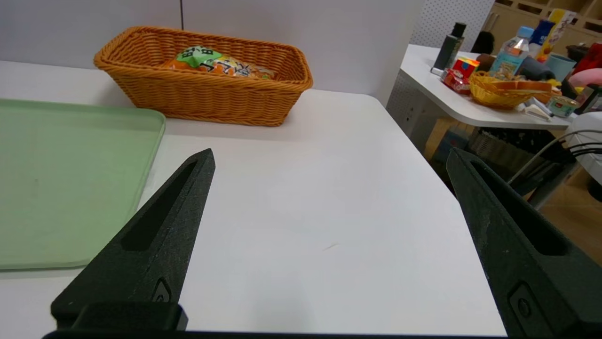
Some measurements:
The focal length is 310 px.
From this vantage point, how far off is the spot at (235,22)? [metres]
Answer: 0.545 m.
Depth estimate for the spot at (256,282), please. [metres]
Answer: Estimated at 0.274 m.
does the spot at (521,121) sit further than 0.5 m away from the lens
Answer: yes
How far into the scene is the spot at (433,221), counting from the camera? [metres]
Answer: Close to 0.379 m.
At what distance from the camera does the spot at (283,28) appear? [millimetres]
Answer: About 563 mm from the camera.
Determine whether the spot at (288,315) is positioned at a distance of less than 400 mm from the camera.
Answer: yes
